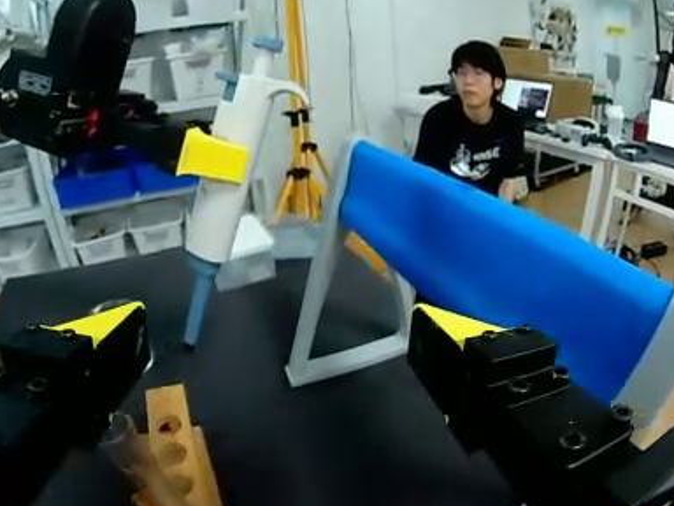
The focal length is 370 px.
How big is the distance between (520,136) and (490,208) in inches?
53.56

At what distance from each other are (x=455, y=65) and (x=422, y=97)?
1147 mm

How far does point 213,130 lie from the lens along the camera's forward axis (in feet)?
0.669

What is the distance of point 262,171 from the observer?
194.8 centimetres

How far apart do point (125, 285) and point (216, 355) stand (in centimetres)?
25.9

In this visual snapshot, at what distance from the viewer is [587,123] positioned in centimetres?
144.0

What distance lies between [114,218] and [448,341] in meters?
2.249

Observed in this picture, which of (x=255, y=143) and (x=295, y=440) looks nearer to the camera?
(x=255, y=143)

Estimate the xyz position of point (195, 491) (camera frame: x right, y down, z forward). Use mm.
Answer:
(-87, 173, 207)

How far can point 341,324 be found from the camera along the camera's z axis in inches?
19.85

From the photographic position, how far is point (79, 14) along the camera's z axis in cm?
14.3

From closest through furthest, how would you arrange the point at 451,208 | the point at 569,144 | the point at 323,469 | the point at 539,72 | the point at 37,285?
the point at 451,208, the point at 323,469, the point at 37,285, the point at 569,144, the point at 539,72

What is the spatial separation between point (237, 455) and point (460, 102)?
1353mm

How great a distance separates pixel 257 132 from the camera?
0.677 feet

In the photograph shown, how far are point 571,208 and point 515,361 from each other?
3116 mm

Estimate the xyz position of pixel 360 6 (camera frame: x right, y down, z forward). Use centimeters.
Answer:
(22.8, -173.8, 223.2)

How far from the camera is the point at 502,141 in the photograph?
129.4 cm

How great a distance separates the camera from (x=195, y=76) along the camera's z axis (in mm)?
1514

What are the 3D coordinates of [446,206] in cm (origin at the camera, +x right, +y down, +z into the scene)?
(6.1, -2.4, 20.0)

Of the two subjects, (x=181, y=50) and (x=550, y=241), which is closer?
(x=550, y=241)

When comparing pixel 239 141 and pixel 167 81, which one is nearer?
pixel 239 141

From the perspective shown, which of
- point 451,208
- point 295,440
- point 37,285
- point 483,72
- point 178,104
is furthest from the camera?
point 178,104

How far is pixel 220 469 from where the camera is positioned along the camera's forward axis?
0.303 meters
